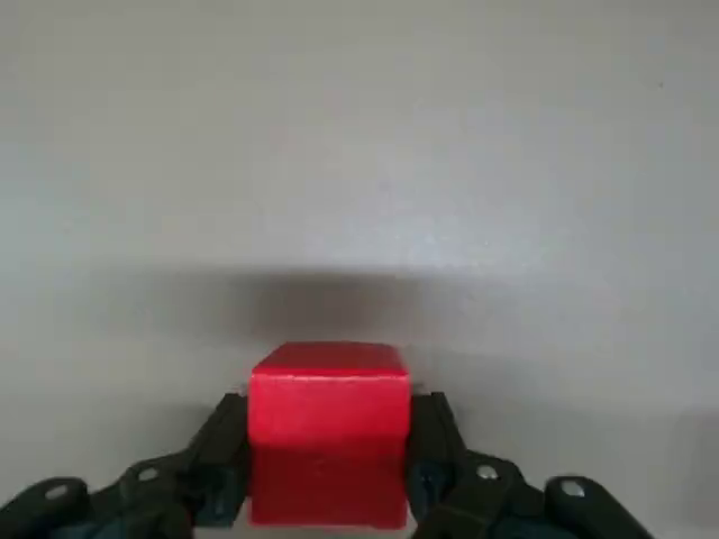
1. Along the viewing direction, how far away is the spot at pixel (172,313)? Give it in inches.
Somewhere near 7.2 inches.
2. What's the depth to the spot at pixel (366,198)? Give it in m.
I'd estimate 0.183 metres.
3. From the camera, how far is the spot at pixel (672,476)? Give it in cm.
The spot at pixel (672,476) sits about 18.2 centimetres away.
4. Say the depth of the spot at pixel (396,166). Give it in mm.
The camera is 183 millimetres from the spot at pixel (396,166).
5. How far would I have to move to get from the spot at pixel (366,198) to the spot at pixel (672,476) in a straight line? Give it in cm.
Estimated: 17.5 centimetres.
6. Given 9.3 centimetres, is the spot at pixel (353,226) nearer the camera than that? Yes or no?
No
